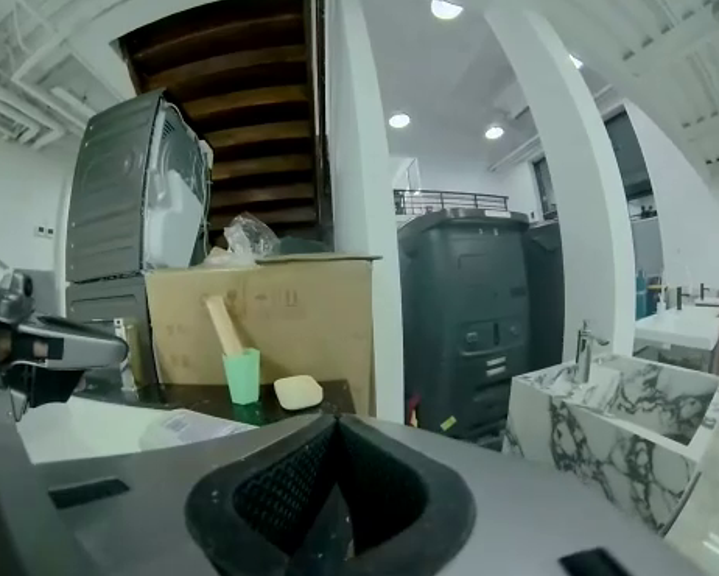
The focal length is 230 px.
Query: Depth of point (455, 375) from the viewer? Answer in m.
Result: About 0.842 m from the camera.
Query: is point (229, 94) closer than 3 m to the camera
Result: Yes
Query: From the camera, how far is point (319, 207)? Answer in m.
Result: Depth: 2.275 m.
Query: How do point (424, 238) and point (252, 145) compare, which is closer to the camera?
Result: Point (424, 238).
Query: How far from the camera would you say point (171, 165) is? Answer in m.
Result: It's 0.805 m away.
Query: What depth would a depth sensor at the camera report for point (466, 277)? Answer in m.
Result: About 0.860 m from the camera.
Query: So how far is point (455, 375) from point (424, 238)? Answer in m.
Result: Looks like 0.540 m.
